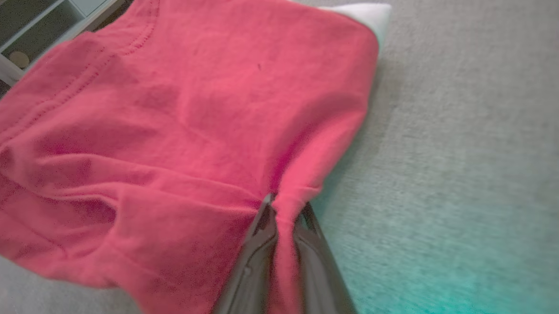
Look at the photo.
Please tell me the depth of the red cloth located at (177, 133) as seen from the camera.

12.5 cm

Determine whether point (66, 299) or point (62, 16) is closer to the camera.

point (66, 299)

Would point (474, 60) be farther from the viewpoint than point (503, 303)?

yep

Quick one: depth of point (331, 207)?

9.6 cm

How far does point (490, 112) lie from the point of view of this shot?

9.3 cm

